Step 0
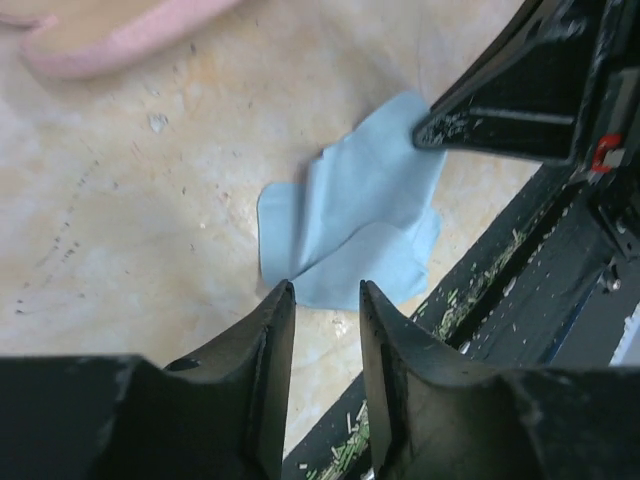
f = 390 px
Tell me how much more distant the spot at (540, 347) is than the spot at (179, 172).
Around 9.4 cm, I think.
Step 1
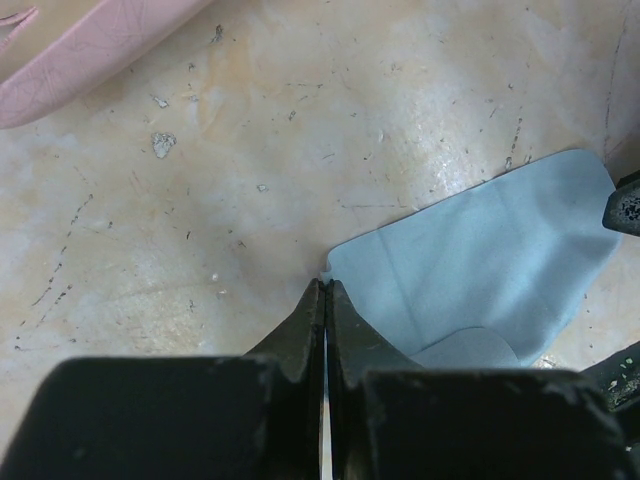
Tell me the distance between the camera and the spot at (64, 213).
Roughly 14.3 cm from the viewpoint.
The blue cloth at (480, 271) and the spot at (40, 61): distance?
Around 14.9 cm.
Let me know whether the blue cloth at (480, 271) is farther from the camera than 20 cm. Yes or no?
No
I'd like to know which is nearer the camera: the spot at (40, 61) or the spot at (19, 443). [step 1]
The spot at (19, 443), I think.
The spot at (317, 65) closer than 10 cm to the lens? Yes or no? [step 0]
No
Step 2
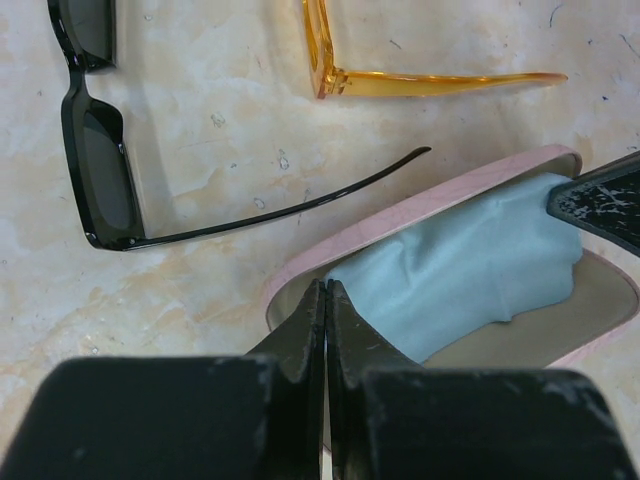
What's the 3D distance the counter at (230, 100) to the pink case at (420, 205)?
~11.2 cm
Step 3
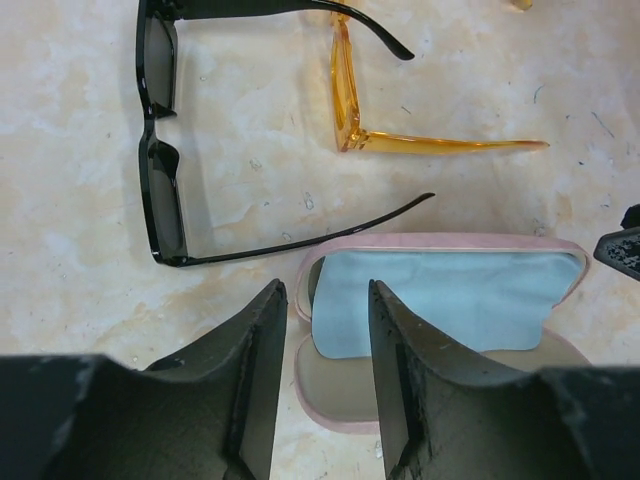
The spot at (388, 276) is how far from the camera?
Around 19.9 cm.
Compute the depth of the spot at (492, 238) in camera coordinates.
19.2 cm.
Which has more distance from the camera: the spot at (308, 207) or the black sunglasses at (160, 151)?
The spot at (308, 207) is further away.
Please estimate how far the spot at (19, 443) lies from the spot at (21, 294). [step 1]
Approximately 14.7 cm.
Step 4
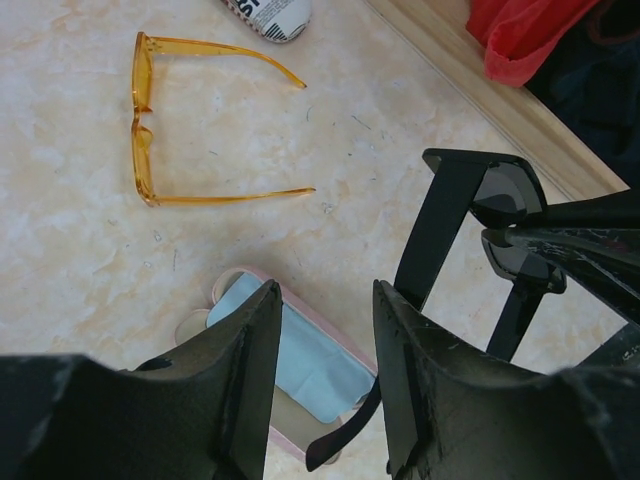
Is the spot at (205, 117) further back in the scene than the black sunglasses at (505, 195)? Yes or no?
Yes
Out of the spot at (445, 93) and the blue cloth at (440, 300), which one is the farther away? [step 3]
The spot at (445, 93) sits farther back.
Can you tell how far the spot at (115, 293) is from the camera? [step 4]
Somewhere near 31.8 cm.
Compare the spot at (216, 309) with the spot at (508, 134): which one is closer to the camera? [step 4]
The spot at (216, 309).
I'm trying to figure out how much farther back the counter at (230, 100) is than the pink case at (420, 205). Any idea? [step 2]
About 4.3 cm.
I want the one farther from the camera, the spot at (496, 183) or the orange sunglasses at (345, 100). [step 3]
The spot at (496, 183).
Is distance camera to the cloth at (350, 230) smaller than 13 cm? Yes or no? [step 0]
No
